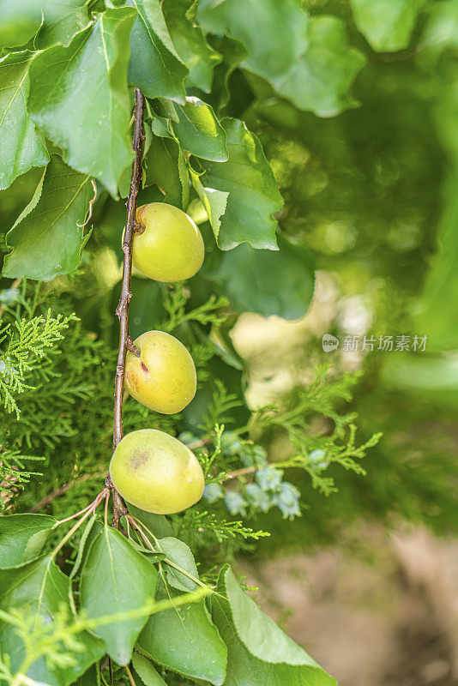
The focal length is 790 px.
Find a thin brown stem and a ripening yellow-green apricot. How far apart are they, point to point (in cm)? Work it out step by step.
Thin brown stem: pixel (126, 291), depth ≈ 37.1 cm
Ripening yellow-green apricot: pixel (156, 472), depth ≈ 34.4 cm
Difference in the image plane ≈ 8.3 cm
Depth difference = 37.1 − 34.4 = 2.7 cm
Distance = √(difference in the image plane² + depth difference²) = √(8.3² + 2.7²) = 8.7 cm
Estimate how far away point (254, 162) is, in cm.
38.6
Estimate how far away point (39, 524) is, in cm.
36.5
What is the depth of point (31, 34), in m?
0.344
